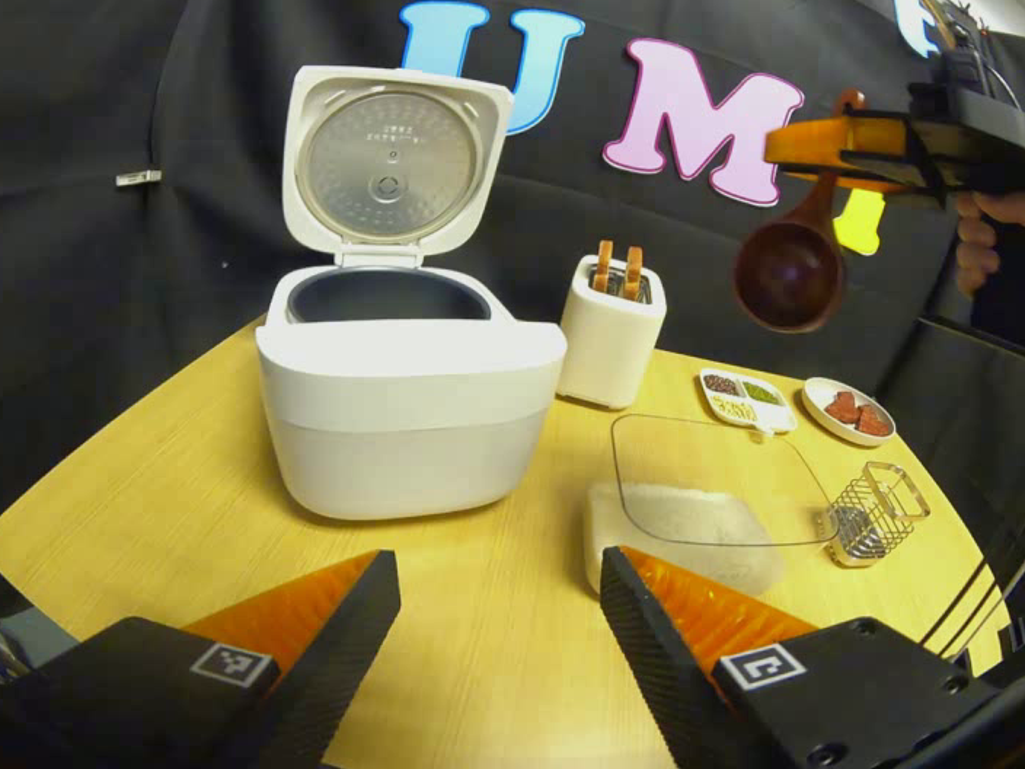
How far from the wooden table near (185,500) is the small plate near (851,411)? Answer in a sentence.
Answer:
distance from the small plate to the wooden table is roughly 95.2 cm
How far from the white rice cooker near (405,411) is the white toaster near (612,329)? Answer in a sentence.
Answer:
distance from the white toaster to the white rice cooker is roughly 31.8 cm
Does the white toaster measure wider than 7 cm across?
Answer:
yes
